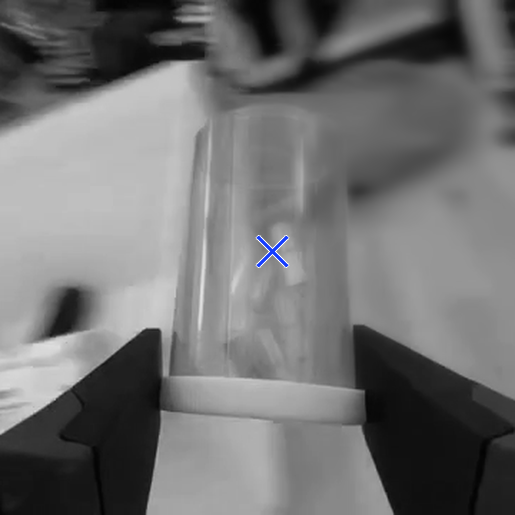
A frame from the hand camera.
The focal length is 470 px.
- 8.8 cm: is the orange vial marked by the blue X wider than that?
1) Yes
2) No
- 2)
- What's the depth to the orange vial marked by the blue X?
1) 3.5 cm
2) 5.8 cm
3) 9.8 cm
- 3)
